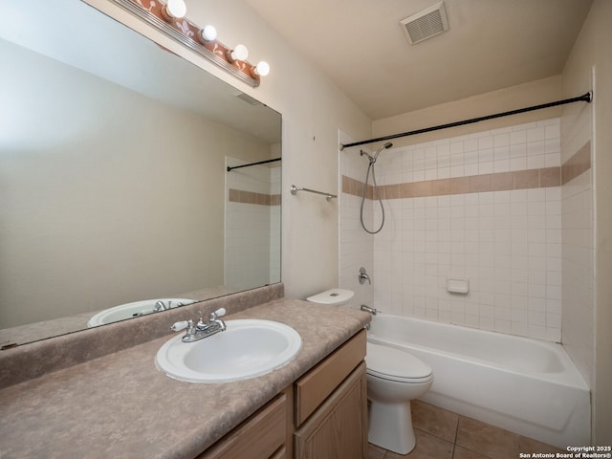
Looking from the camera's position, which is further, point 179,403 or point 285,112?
point 285,112

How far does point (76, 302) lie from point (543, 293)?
279 centimetres

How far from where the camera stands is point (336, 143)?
206cm

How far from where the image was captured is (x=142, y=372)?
2.27 ft

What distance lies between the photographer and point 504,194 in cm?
209

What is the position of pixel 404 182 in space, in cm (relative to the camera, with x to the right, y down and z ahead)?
(96, -47, 252)

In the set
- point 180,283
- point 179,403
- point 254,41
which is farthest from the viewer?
point 254,41

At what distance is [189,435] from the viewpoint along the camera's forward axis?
47cm

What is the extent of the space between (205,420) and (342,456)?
79 cm

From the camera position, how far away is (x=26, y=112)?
0.70 metres

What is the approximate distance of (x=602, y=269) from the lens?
1272 millimetres

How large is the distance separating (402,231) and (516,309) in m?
1.07

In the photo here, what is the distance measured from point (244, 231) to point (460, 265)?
6.35ft

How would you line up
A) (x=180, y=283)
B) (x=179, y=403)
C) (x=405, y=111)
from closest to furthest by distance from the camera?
1. (x=179, y=403)
2. (x=180, y=283)
3. (x=405, y=111)

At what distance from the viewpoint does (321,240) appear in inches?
73.3

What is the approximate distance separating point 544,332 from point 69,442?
2718mm

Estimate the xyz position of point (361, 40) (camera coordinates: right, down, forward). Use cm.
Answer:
(34, -116, 158)

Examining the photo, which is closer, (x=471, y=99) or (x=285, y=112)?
(x=285, y=112)

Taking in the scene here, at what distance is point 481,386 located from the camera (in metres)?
1.63

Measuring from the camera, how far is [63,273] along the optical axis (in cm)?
77

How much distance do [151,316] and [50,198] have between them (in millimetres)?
473

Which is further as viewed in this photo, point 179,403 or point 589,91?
point 589,91

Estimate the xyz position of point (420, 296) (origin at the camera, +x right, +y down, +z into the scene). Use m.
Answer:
(1.08, 0.64, 2.42)
